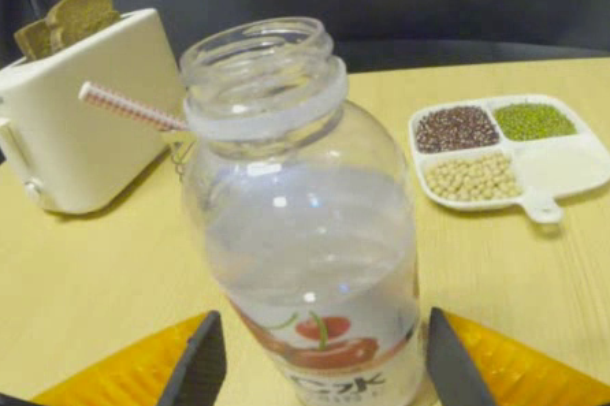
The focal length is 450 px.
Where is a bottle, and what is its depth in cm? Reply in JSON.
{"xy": [294, 177], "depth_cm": 10.3}
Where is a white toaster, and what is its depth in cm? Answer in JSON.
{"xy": [75, 149], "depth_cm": 35.1}
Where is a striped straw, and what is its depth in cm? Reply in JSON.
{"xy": [93, 95], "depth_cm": 25.5}
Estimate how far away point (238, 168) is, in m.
0.103
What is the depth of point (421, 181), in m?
0.332
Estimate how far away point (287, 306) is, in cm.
11.2
